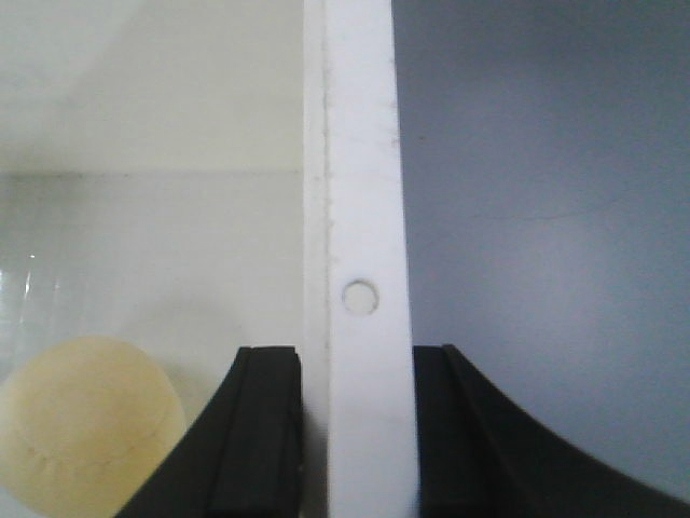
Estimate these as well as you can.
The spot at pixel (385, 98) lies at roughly 10.8 cm from the camera.
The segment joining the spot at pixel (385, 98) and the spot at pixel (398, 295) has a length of 4.1 cm.
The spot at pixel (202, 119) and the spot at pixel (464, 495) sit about 27.2 cm from each other.
